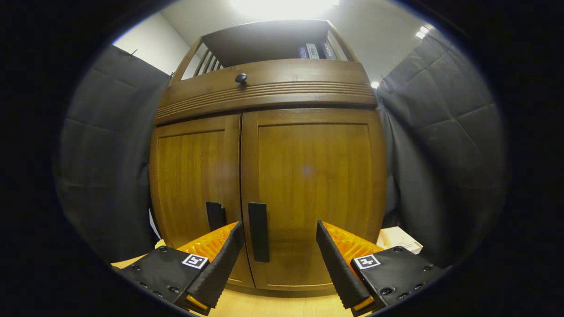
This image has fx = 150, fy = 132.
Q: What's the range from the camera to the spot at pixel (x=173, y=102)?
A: ~28.5 centimetres.
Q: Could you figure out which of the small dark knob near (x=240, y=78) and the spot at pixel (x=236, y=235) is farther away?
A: The small dark knob near (x=240, y=78).
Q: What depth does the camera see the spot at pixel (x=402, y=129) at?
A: ~80.1 centimetres.
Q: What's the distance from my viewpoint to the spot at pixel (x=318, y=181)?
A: ~24.4 centimetres.
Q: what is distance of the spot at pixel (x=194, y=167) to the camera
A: ~26.5 centimetres.
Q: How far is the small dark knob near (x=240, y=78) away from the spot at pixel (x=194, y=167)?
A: ~22.7 centimetres.
